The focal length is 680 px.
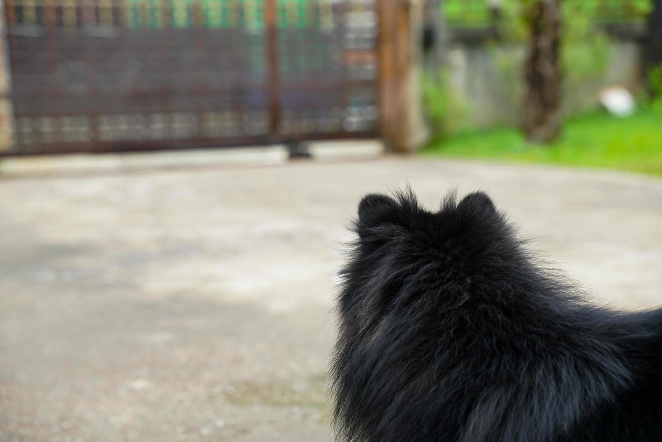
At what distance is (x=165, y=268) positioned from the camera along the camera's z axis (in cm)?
440

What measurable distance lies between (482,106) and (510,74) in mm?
697

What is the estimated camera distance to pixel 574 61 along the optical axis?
36.0 ft

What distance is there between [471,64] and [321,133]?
3.12 meters

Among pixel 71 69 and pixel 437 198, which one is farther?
pixel 71 69

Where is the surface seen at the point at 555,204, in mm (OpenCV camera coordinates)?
(1898, -135, 5707)

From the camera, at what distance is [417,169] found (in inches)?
316

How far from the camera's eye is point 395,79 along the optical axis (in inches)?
373

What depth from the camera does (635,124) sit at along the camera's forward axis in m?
10.2

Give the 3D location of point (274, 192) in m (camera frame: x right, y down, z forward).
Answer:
(-0.59, -0.30, 6.97)

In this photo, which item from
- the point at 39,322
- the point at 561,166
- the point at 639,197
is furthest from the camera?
the point at 561,166

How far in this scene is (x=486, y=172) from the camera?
7.53 m

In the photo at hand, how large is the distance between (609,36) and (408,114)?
5.25m

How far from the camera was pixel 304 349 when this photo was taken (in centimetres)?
303

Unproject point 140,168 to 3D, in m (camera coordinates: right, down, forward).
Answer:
(-2.54, -0.71, 9.02)

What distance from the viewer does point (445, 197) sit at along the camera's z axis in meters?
1.69

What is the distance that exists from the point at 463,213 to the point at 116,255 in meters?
3.67

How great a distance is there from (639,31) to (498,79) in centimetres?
333

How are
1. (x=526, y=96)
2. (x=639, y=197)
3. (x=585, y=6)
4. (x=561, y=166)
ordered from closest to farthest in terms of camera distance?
(x=639, y=197)
(x=561, y=166)
(x=526, y=96)
(x=585, y=6)

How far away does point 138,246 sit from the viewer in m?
4.99

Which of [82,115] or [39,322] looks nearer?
[39,322]

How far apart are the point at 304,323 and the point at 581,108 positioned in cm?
1042

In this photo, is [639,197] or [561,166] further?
[561,166]
